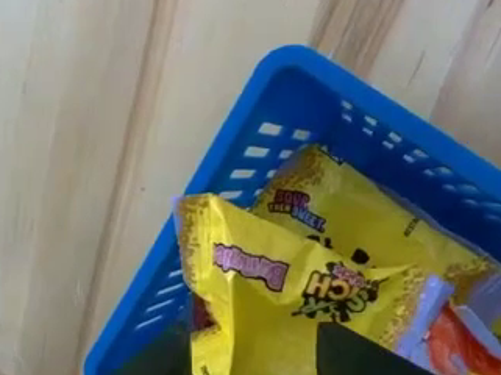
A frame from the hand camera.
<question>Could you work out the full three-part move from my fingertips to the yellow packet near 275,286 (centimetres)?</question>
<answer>0.7 centimeters to the right, then 0.3 centimeters up, then 2.3 centimeters forward</answer>
